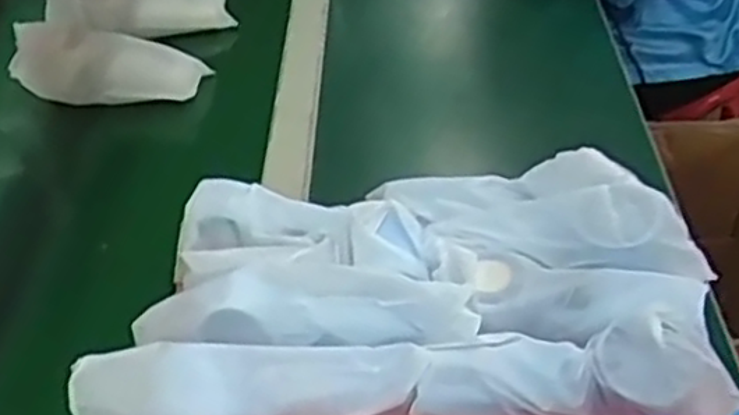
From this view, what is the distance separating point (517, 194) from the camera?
64.1 centimetres

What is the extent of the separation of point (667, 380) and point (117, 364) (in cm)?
30.5

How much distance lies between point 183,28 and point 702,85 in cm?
79.4

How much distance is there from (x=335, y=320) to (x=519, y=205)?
0.164 m

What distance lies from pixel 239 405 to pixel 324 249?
147mm

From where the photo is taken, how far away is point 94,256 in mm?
738

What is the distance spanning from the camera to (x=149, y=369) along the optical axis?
1.680 feet

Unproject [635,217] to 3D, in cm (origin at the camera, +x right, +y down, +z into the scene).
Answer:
(17.0, 0.7, 59.0)

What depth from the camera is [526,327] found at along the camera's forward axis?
22.08 inches

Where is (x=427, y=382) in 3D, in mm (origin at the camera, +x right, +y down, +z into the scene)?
(33, 101, 526)

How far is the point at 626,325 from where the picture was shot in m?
0.523

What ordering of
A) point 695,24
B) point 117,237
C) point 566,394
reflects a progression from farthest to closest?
1. point 695,24
2. point 117,237
3. point 566,394

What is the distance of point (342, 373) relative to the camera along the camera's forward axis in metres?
0.527

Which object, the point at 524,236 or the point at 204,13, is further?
the point at 204,13

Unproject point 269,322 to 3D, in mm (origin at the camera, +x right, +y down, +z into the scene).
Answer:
(-60, 69, 542)

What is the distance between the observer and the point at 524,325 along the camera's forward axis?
56.0 cm

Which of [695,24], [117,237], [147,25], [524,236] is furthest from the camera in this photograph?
[695,24]

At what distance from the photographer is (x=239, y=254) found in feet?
1.945

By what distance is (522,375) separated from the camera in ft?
1.714

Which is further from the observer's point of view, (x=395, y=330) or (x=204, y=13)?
(x=204, y=13)

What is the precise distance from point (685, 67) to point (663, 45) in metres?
0.052

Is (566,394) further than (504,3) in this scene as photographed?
No

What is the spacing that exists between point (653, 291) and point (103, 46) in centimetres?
58.8
